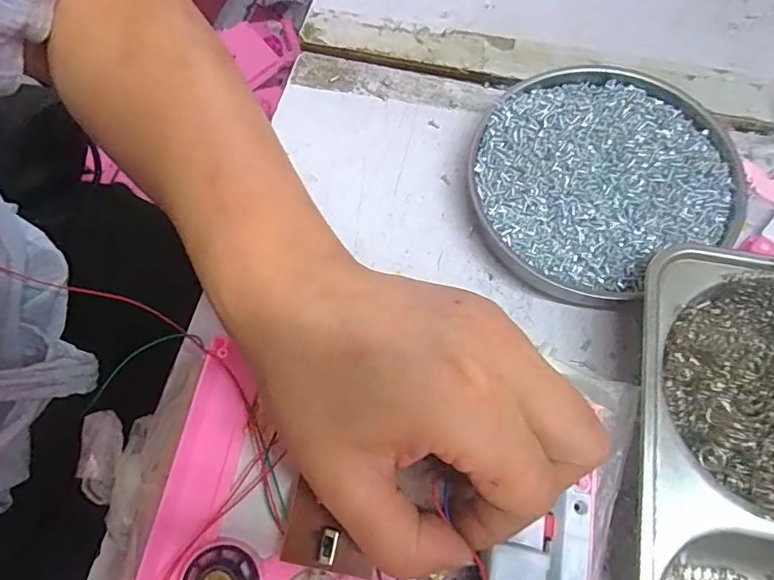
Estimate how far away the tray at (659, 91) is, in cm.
28.5
